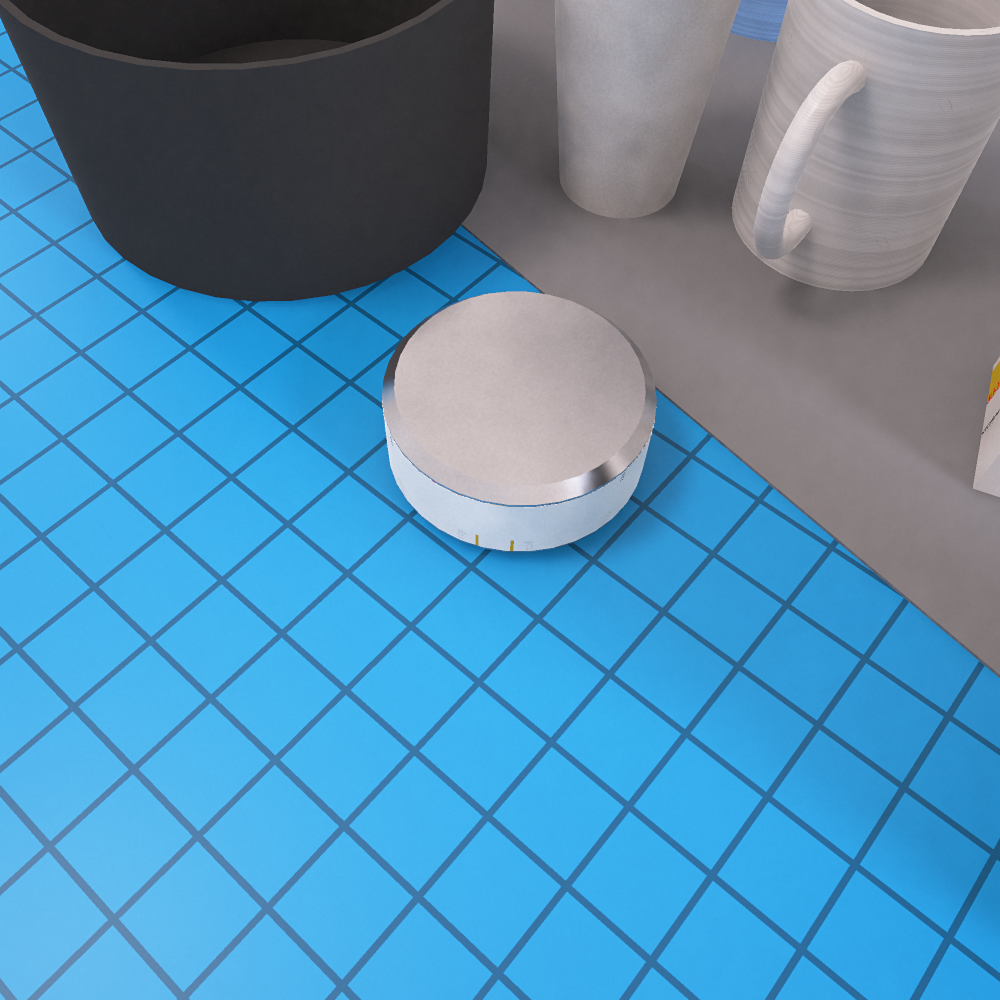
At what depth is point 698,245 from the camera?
0.380 metres

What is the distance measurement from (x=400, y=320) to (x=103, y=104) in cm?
11.8

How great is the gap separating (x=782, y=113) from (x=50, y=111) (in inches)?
9.75

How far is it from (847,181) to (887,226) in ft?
0.083

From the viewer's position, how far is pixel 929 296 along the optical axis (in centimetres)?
36.8

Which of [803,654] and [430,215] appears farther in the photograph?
[430,215]

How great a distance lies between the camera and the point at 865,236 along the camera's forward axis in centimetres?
34.6

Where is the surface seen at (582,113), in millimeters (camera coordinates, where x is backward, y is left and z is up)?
(-352, -30, 141)

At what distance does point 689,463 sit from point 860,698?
92mm

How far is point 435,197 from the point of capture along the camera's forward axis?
1.163 feet

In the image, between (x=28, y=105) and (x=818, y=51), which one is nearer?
(x=818, y=51)

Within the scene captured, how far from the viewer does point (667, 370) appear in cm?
34.4

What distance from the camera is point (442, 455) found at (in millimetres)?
280

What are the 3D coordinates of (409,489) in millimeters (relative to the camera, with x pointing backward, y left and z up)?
(-299, 28, 3)

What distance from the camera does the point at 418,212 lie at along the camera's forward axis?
0.352 meters

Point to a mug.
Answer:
[873, 141]

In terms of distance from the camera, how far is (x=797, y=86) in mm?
322

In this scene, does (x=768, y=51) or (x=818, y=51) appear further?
(x=768, y=51)
